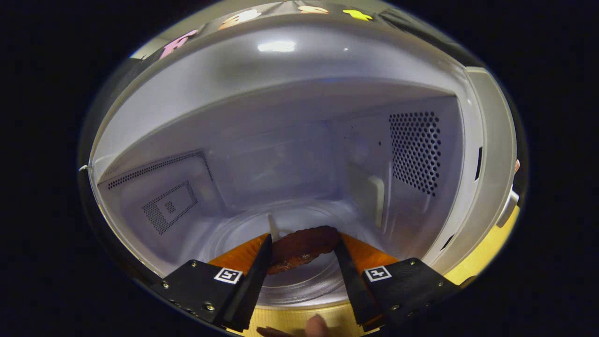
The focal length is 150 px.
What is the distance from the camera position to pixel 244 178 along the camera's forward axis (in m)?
0.285

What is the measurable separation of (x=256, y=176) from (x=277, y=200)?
0.232ft

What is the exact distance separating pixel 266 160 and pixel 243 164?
0.047 metres

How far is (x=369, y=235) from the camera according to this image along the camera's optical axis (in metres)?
0.176

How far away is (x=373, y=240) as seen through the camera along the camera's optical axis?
0.165m

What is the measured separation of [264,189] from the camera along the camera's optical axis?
299 millimetres

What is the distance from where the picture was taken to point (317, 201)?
11.19 inches

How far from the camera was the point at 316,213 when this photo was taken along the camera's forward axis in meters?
0.253

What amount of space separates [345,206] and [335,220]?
0.040 metres

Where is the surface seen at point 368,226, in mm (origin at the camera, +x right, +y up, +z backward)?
(86, -80, -182)

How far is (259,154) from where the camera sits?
0.271 metres

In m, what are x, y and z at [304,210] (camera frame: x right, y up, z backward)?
(0.001, -0.073, -0.263)

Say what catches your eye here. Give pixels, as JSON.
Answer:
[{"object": "glass turntable", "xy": [299, 288]}, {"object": "yellow tabletop", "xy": [486, 255]}, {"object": "white microwave", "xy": [281, 107]}]

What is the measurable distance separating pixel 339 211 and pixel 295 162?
0.420 ft

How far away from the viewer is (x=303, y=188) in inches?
11.95
